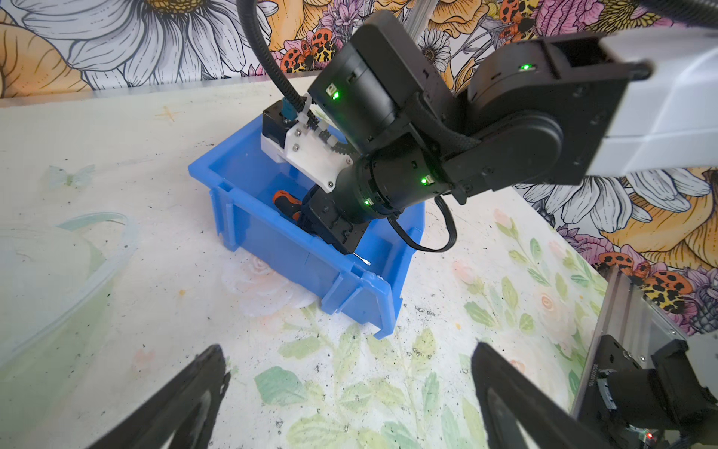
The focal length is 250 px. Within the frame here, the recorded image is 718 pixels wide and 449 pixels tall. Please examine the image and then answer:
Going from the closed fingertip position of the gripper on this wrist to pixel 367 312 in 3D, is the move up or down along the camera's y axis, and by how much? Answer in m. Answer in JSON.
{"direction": "down", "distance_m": 0.045}

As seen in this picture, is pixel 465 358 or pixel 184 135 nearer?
pixel 465 358

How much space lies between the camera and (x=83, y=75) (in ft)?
1.19

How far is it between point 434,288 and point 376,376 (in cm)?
14.8

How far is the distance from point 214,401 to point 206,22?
1.676 ft

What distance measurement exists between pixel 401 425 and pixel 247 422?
0.512ft

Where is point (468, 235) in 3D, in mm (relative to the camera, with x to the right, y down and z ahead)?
(215, 32, 457)

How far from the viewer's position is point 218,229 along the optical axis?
27.6cm

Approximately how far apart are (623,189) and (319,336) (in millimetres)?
659

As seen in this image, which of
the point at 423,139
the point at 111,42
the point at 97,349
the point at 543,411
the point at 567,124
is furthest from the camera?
the point at 111,42

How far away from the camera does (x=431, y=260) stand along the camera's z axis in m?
0.40

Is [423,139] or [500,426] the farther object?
[423,139]

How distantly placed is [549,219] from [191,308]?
0.76 meters

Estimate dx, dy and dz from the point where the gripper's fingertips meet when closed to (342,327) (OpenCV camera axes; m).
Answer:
(-0.008, 0.073, 0.206)

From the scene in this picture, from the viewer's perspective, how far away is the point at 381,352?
0.30 m

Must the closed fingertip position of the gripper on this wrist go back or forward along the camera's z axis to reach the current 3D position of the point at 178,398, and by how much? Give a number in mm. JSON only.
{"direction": "back", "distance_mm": 26}

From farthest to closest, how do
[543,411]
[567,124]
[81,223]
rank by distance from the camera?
1. [81,223]
2. [567,124]
3. [543,411]

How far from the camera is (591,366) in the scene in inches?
15.25

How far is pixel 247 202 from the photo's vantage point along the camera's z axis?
0.22m

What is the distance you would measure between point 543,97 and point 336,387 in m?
0.29

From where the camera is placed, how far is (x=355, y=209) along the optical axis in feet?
0.78

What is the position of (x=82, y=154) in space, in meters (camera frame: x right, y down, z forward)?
(-0.327, -0.070, 0.307)

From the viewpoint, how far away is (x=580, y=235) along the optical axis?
1.941 ft

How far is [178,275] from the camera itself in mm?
273

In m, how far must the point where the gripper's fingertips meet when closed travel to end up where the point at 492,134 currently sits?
0.12

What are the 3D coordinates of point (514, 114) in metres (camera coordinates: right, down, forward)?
(0.084, -0.049, 0.129)
